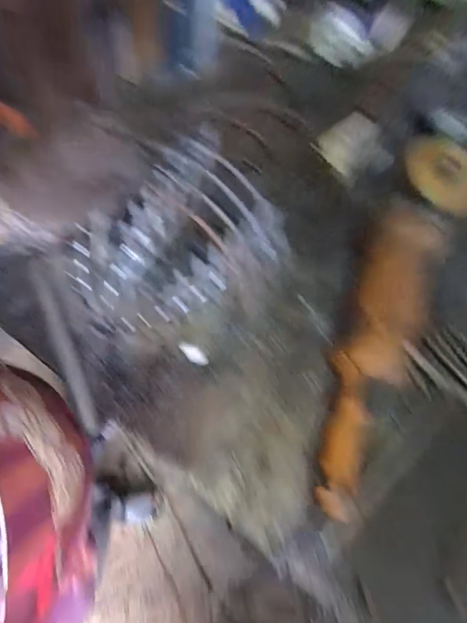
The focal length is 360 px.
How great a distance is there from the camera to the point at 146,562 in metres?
1.029

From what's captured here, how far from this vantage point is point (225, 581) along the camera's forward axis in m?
1.041

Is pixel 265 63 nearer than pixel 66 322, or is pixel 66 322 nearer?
pixel 66 322

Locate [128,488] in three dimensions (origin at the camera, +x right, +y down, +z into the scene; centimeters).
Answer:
(-34.1, 57.1, 108.6)

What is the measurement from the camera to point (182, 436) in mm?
367

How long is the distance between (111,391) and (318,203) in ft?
1.108

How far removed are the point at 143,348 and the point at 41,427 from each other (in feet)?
0.468

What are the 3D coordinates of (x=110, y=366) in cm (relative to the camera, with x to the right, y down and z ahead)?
(-13.6, 6.2, 37.6)

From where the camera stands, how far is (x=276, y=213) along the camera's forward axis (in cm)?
38.9

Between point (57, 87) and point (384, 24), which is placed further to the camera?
point (57, 87)

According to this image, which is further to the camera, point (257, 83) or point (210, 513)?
point (210, 513)

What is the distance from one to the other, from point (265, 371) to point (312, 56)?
46.3cm

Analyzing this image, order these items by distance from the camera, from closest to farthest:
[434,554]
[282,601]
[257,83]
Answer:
[434,554] → [257,83] → [282,601]

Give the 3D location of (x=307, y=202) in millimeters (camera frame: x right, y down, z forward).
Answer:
(85, -132, 482)

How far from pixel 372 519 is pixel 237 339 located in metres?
0.219

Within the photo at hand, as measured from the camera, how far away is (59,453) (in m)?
0.276

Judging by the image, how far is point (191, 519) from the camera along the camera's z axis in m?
1.088

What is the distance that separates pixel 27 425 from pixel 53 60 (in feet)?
4.144

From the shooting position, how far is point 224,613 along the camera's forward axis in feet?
3.324

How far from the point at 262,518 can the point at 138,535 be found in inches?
35.98

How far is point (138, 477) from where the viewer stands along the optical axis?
1.102m

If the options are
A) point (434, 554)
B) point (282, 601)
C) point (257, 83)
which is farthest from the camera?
point (282, 601)

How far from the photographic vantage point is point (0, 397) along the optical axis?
0.252m
